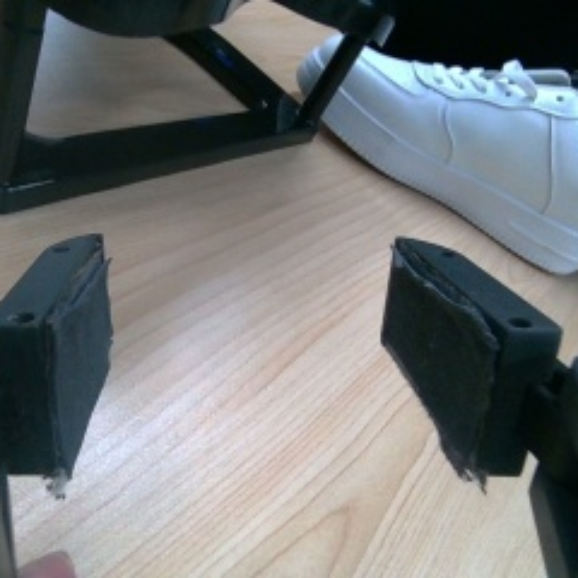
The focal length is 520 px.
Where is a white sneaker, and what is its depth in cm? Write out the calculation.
Position in the image: (475, 133)
Endpoints: (455, 210), (541, 71)
Apparent size = √((541 − 455)² + (210 − 71)²) = 163 px
Actual size ≈ 12.7 cm
Depth = focal length × actual size ÷ apparent size = 520 × 12.7 ÷ 163 = 40.5 cm
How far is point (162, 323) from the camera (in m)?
0.216
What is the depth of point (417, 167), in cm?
39.7
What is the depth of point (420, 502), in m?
0.213
